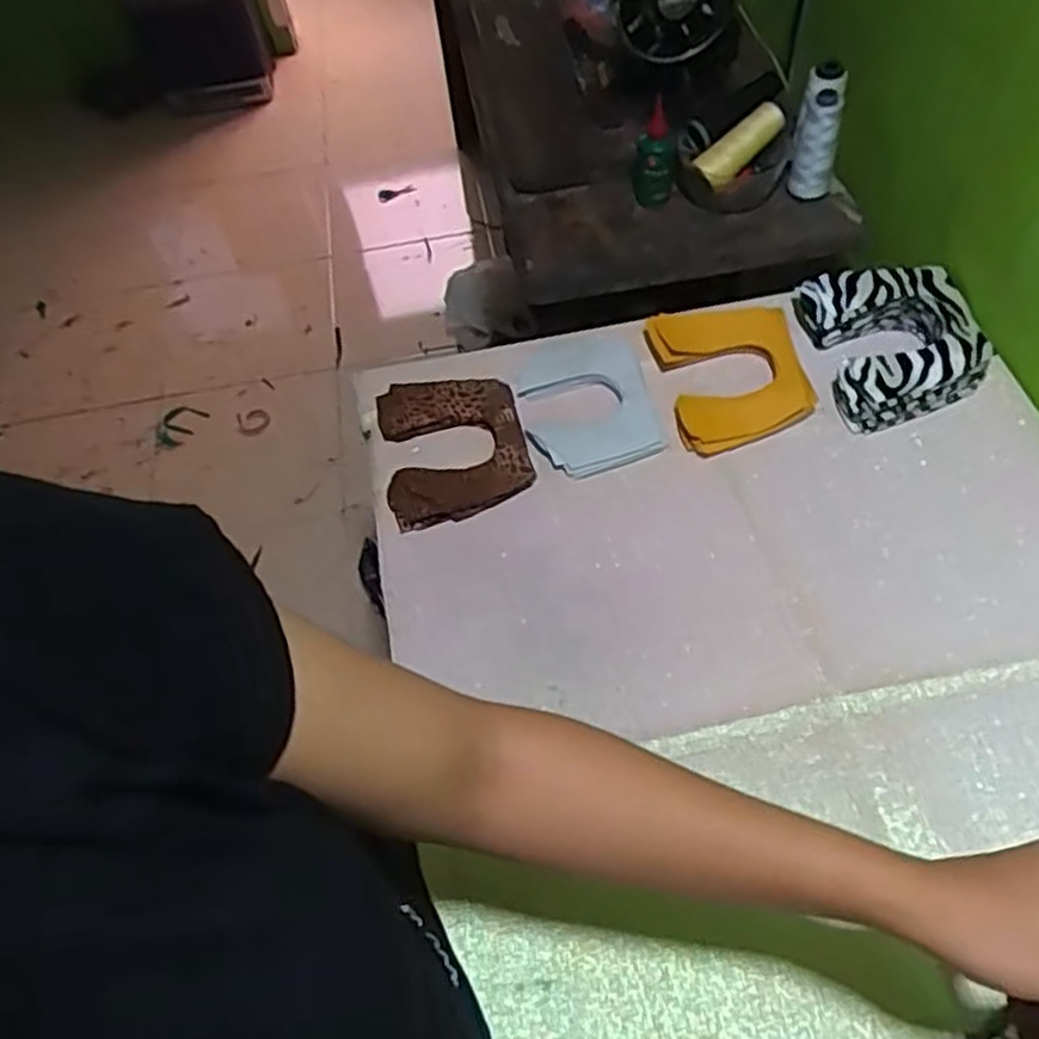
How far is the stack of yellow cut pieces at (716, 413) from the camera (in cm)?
78.7
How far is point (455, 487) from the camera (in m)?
0.770
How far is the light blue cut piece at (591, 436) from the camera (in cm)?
79.3
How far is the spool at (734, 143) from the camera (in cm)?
92.4
